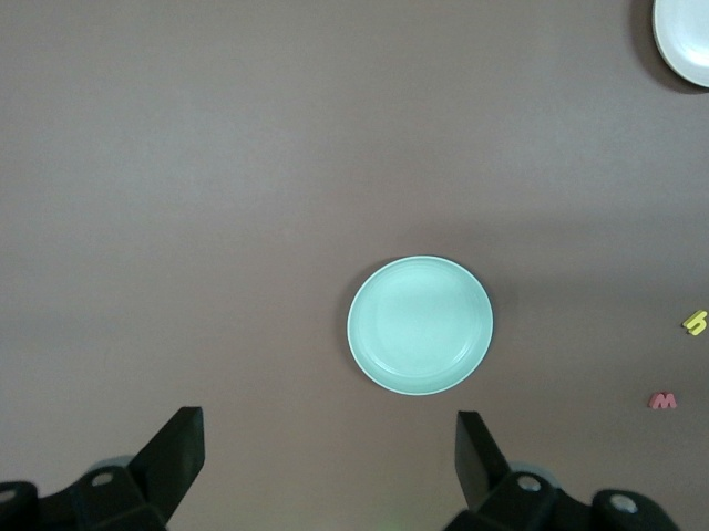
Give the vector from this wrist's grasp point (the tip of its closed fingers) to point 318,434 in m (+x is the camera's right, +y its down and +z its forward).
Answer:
(-0.049, 0.182, 0.474)

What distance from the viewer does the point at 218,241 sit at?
1.908ft

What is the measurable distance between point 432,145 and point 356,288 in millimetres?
218

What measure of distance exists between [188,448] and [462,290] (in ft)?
1.65

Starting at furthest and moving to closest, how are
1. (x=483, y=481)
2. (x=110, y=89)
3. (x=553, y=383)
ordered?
(x=553, y=383), (x=110, y=89), (x=483, y=481)

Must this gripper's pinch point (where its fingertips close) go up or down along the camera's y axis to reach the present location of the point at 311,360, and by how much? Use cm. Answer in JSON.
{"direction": "down", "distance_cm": 6.7}

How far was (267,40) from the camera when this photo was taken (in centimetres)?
53.8

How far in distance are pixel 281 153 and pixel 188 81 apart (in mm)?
146

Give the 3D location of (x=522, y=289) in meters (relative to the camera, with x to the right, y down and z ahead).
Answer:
(0.233, 0.027, 0.607)

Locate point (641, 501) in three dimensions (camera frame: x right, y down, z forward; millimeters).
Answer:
(63, 52, 95)

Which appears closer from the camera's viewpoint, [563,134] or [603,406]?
[563,134]

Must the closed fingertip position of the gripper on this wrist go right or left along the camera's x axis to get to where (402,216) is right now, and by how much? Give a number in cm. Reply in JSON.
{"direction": "right", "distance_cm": 7.1}

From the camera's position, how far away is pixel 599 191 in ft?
1.92

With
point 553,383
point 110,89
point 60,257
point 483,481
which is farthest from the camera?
point 553,383

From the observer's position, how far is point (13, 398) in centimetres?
61.3

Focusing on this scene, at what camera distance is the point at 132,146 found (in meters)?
0.56

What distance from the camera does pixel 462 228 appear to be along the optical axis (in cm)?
58.9

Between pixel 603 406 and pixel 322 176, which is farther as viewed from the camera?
pixel 603 406

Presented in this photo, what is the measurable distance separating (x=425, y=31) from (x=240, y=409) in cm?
57.7

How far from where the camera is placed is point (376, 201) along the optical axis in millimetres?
579

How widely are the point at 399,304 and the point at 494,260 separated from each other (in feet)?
0.48

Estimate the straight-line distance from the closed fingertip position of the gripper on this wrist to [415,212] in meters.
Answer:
0.45

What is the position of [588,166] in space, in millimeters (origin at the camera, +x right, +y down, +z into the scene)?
(313, -141, 579)

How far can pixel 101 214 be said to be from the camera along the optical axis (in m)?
0.57

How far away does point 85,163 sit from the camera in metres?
0.56

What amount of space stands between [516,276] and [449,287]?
0.10m

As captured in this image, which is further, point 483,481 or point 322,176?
point 322,176
